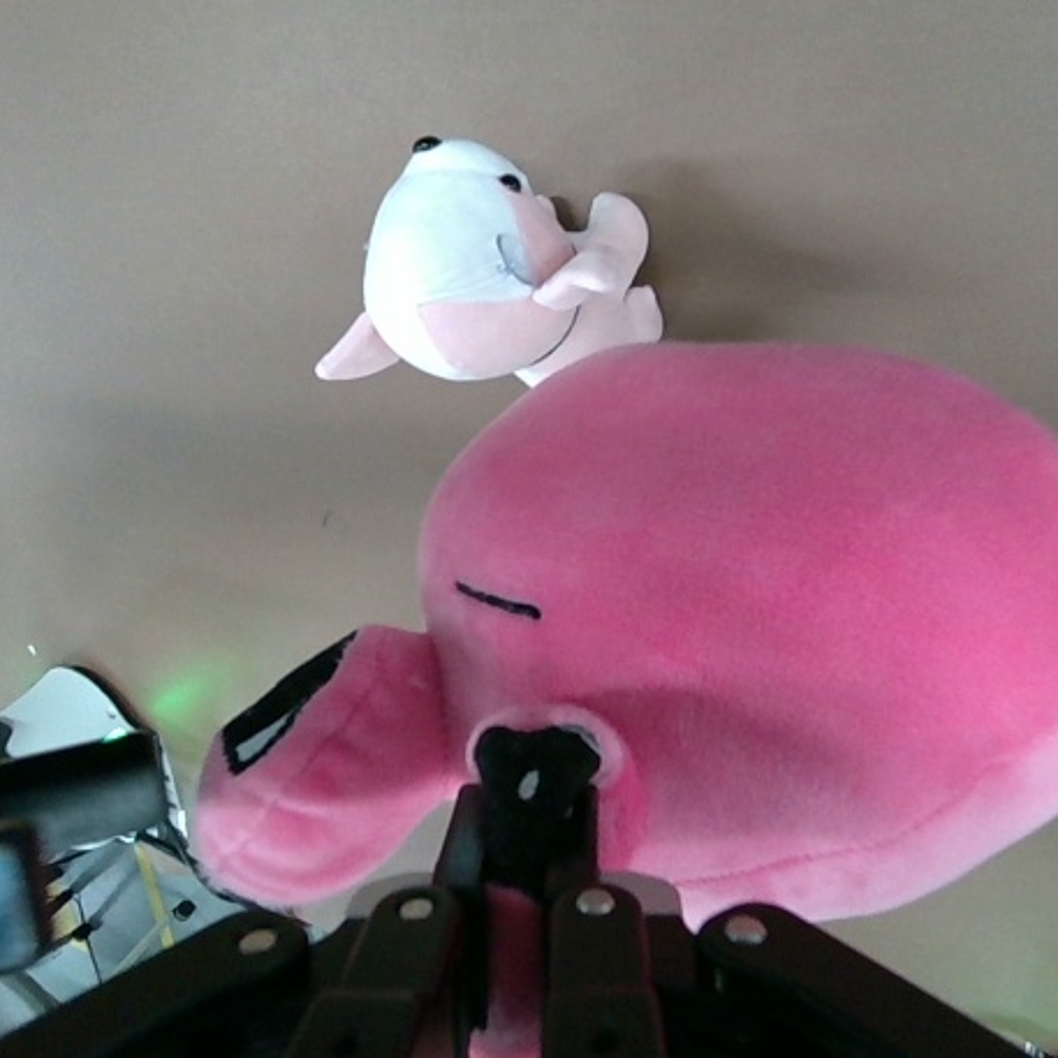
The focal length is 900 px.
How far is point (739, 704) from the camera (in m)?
0.168
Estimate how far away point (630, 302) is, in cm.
51.6
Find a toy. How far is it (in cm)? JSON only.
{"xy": [480, 292], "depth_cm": 40.1}
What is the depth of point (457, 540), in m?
0.197
